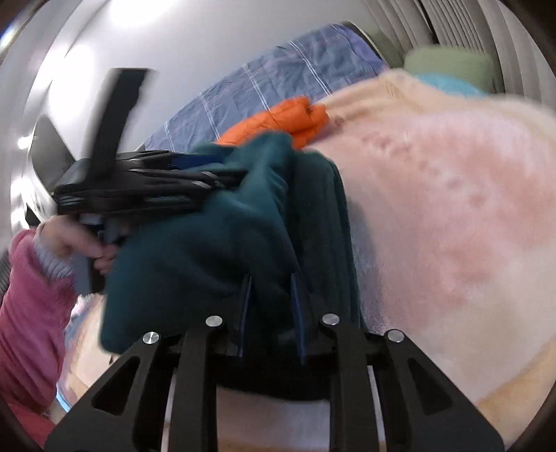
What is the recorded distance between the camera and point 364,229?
0.177 meters

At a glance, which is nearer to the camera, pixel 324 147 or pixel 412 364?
pixel 412 364

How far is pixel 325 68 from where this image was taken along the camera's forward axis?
842 millimetres

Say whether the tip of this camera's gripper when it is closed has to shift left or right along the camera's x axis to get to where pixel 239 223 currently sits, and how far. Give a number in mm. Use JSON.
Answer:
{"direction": "left", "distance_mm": 21}

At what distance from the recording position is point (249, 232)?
0.114 meters

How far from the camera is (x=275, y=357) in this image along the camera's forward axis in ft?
0.329

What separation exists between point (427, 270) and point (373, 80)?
2.328 ft

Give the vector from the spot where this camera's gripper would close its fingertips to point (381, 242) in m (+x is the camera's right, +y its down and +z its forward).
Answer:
(0.085, -0.025, 0.028)

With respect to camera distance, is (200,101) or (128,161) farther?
(200,101)

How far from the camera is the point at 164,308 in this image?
0.099 m

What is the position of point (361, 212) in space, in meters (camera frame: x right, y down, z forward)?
(0.081, -0.015, 0.190)

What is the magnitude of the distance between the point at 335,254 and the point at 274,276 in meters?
0.042

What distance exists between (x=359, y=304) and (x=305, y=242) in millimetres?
54

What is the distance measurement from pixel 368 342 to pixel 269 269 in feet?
0.206

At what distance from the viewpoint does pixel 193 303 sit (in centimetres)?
10.4

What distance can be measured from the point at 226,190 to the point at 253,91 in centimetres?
109.2

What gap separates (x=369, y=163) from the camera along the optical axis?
228 mm

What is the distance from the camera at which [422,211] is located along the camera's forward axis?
5.75 inches

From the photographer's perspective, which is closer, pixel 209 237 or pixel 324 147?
pixel 209 237

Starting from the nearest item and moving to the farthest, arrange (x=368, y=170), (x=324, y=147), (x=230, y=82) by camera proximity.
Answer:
(x=368, y=170) < (x=324, y=147) < (x=230, y=82)

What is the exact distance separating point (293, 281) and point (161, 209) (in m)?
0.090

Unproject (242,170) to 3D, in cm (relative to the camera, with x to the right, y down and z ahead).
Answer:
(-2.6, -4.4, 15.9)

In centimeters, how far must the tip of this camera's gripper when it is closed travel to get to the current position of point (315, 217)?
5.1

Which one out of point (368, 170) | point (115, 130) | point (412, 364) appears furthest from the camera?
point (368, 170)

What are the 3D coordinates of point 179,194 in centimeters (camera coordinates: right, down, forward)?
(-6.2, -2.2, 12.6)

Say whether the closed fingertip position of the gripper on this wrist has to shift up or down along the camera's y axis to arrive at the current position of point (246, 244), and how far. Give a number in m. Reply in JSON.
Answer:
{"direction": "up", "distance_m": 0.028}

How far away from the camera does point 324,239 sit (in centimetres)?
13.1
